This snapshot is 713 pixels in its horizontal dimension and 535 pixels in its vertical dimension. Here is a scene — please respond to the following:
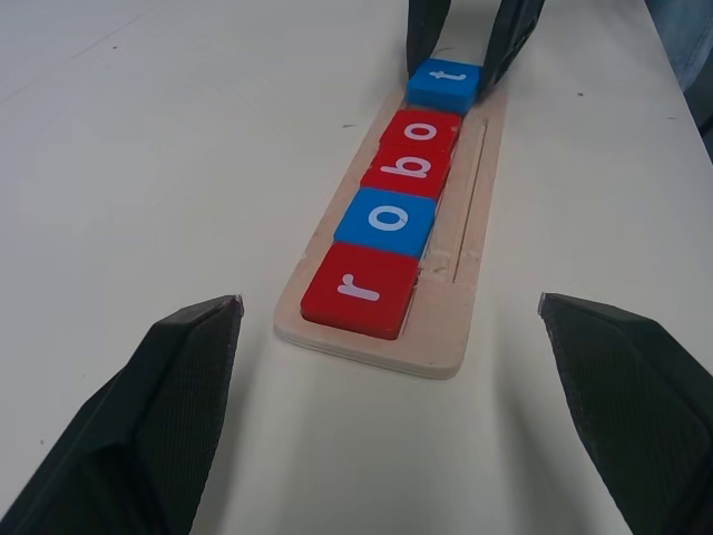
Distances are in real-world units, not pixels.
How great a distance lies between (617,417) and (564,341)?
0.072 ft

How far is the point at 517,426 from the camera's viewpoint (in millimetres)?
117

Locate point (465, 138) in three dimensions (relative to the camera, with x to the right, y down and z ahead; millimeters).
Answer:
(48, -58, 192)

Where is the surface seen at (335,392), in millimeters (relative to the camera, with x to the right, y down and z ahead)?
(-5, 35, 125)

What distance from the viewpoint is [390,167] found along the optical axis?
0.171 meters

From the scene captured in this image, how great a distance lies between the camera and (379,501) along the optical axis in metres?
0.106

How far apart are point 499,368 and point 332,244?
6.4cm

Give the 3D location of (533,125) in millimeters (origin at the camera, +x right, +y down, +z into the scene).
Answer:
(87, -70, 212)

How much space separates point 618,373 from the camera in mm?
74

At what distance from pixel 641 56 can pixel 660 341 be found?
26.0 centimetres

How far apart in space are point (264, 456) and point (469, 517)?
0.053m

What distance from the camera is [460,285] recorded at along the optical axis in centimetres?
13.7

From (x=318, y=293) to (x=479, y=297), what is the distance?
0.056 metres

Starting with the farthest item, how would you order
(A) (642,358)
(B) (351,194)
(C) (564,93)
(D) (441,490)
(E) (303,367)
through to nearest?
(C) (564,93)
(B) (351,194)
(E) (303,367)
(D) (441,490)
(A) (642,358)

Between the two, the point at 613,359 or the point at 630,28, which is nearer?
the point at 613,359

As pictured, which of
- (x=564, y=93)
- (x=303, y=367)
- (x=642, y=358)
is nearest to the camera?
(x=642, y=358)

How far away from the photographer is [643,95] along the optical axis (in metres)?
0.228

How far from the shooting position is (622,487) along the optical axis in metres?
0.074

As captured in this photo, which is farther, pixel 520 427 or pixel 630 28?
pixel 630 28

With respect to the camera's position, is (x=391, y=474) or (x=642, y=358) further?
(x=391, y=474)

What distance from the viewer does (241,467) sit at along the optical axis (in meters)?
0.113

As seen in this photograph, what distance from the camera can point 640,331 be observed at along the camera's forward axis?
7.4 cm

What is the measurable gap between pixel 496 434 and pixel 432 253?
0.193 feet
